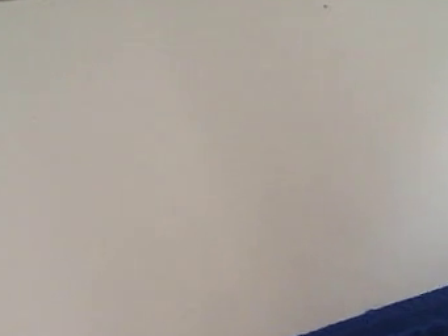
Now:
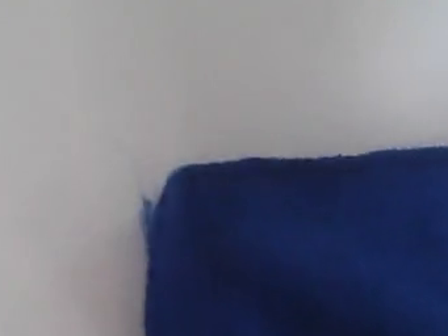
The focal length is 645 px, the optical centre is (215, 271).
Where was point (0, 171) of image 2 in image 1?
out of view
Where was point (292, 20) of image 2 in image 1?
[227, 209]
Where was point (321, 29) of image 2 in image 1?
[249, 210]
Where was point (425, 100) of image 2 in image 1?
[338, 240]
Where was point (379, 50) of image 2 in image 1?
[296, 214]
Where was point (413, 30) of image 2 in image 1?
[319, 194]
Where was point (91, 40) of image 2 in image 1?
[86, 255]
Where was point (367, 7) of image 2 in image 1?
[281, 187]
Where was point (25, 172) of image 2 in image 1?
out of view
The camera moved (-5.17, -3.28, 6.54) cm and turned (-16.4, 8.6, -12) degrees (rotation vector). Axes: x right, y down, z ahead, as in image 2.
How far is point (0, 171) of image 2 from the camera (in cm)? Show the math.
Match in image 1: out of view, so can't triangulate
Depth by eye ≈ 18.8 cm
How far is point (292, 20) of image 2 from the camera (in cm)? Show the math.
Match in image 1: (227, 209)
Lens distortion: small
Without the rotation = (227, 209) rotated by (16.4, -8.6, 12) degrees = (161, 5)
Disparity in x = 161 − 292 = -131 px
Pixels from centre = 161 − 215 = -54 px
Depth = (focal length × move right − pixels from centre × move ahead) / disparity = (645 × (-5.17) − (-54) × 6.54) / (-131) = (-3334.65 − (-353.16)) / (-131) = -2981.49 / (-131) = 22.8 cm
